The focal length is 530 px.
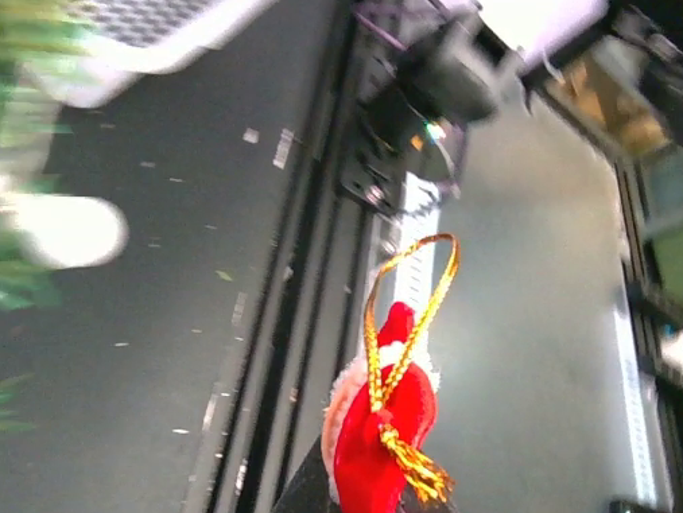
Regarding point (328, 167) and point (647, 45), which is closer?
point (647, 45)

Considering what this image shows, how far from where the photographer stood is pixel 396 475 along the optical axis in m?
0.068

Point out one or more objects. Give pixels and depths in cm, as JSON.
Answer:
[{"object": "small red Santa ornament", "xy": [384, 440], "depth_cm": 6.3}]

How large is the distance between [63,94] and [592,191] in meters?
0.730

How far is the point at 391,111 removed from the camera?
0.490 meters

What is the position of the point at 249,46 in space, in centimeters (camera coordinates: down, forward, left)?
(-18.8, 48.3, 8.2)

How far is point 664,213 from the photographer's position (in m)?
2.804

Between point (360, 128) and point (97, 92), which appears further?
point (360, 128)

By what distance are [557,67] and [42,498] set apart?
0.792m

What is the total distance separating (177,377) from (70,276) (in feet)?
0.283

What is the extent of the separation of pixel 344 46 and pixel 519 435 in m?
0.434

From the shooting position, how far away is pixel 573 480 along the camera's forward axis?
0.509 metres

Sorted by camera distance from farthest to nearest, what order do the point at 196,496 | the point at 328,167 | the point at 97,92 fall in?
the point at 328,167, the point at 97,92, the point at 196,496

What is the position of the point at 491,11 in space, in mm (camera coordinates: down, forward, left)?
(-196, 422, -120)

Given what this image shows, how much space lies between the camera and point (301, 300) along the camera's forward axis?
407mm

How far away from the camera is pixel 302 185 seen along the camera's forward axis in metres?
0.457

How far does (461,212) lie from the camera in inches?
22.55

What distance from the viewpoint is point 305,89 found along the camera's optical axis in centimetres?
50.4
